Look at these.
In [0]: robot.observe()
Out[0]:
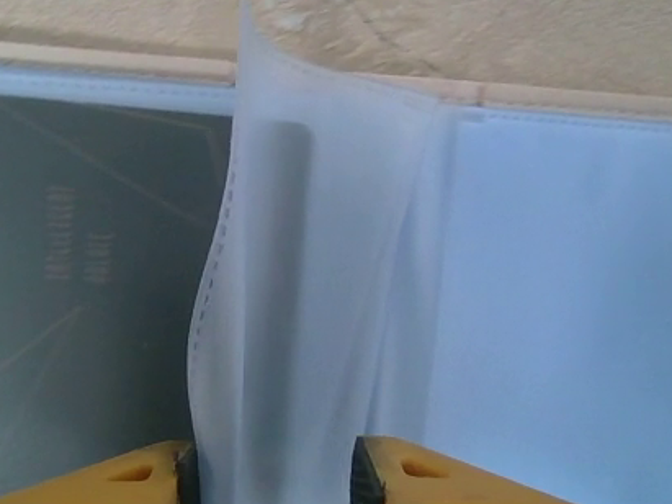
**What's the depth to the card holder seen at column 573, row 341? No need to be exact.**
127 mm

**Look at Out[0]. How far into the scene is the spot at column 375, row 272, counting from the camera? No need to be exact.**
115 mm

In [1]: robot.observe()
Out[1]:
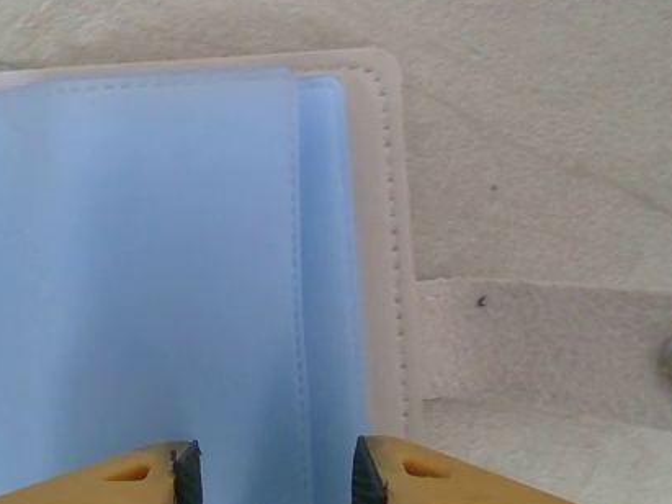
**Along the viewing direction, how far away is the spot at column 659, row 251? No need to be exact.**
132 mm

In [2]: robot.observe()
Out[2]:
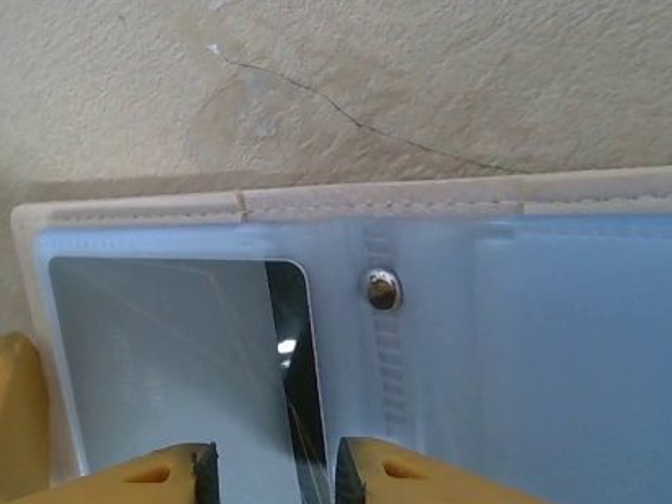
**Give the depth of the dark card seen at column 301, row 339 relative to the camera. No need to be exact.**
107 mm

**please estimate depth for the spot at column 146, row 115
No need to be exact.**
112 mm

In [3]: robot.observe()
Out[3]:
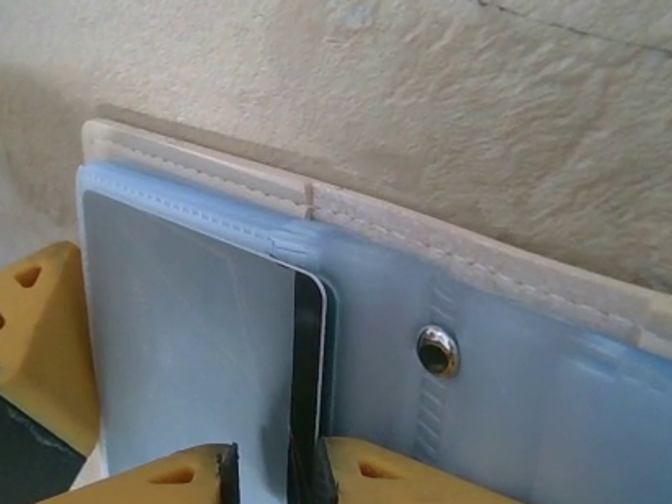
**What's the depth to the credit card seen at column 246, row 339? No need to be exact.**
100 mm

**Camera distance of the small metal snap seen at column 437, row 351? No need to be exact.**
81 mm

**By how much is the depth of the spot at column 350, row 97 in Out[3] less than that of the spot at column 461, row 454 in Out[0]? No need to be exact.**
43 mm

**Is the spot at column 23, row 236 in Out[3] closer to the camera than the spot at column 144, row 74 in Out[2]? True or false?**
False

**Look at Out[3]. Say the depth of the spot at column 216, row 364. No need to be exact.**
106 mm

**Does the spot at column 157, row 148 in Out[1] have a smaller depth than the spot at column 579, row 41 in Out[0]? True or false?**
True

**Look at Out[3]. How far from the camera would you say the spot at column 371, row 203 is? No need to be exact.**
84 mm

